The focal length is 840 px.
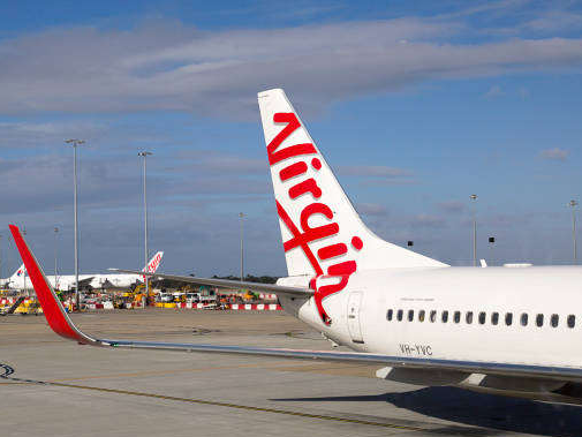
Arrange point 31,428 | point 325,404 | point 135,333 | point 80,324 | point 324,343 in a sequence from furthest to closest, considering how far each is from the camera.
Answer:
point 80,324 → point 135,333 → point 324,343 → point 325,404 → point 31,428

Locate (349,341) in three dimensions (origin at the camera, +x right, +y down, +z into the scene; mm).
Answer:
(1610, 3382, 23183)

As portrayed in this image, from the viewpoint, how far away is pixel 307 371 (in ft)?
107

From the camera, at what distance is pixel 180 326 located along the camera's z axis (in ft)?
209

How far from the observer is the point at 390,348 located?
72.5ft

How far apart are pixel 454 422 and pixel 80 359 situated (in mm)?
21128

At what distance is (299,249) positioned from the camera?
2536cm

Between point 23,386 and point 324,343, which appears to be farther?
point 324,343

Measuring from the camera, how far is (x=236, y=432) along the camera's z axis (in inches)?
779

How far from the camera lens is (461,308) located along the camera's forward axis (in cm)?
2032

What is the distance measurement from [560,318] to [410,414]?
5.86 metres

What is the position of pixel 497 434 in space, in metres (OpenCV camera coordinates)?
(4.83, 5.04, 19.88)

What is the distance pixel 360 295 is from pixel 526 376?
7326 millimetres

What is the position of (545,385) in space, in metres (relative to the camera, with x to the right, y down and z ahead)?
(5.05, 3.32, 16.88)

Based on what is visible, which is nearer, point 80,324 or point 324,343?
point 324,343

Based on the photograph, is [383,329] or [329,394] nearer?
[383,329]

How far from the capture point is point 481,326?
19708 mm

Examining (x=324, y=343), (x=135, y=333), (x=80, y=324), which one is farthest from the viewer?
(x=80, y=324)

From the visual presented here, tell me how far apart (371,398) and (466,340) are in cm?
626

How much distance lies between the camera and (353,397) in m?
25.7

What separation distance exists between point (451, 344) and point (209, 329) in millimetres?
42067

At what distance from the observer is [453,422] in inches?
841

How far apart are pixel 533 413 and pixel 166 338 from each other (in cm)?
3171
